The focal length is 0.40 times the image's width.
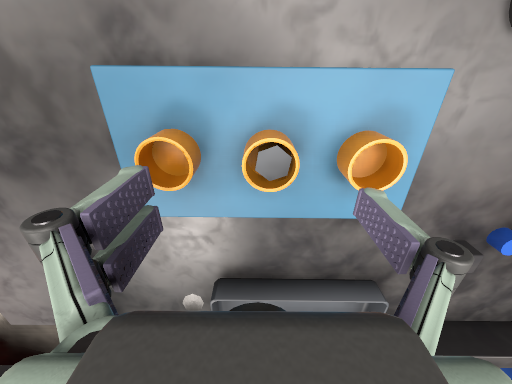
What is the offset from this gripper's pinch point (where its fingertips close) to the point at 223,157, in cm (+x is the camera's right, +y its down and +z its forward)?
(-3.0, -3.7, 6.8)

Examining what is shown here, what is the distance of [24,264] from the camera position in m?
0.286

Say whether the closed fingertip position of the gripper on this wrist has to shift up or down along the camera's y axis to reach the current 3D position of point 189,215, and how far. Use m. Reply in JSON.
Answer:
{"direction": "down", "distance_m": 0.020}

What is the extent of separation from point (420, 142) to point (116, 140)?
0.268m

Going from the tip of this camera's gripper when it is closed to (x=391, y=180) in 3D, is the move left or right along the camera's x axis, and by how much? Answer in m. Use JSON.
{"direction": "right", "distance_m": 0.112}

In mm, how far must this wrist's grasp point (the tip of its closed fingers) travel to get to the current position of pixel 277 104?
91

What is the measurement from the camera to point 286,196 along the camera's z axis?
220 mm

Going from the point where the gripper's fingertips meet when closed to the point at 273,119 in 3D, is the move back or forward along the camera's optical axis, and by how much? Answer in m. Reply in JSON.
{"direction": "forward", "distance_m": 0.052}

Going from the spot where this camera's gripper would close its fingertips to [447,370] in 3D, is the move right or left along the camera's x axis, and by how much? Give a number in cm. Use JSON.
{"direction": "right", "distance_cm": 3.1}

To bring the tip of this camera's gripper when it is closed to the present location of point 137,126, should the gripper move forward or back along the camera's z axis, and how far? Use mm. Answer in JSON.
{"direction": "forward", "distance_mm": 55}

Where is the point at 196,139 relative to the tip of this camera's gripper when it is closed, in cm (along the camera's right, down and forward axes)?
(-5.3, -5.1, 6.0)

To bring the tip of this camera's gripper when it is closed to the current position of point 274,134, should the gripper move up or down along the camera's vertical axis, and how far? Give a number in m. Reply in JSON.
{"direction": "up", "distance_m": 0.051}

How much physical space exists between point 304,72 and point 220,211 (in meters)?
0.147

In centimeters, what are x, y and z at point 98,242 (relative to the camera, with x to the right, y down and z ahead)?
(-6.2, 2.0, 8.7)

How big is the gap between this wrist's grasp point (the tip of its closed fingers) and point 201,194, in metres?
0.102

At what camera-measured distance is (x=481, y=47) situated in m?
0.171

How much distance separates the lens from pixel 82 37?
170 millimetres

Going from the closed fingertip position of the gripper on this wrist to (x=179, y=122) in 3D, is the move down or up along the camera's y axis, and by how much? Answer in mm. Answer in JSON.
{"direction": "up", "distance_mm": 64}

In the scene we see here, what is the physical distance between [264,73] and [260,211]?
127 millimetres

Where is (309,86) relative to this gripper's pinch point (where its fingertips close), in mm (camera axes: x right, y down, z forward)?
(42, -88, 40)
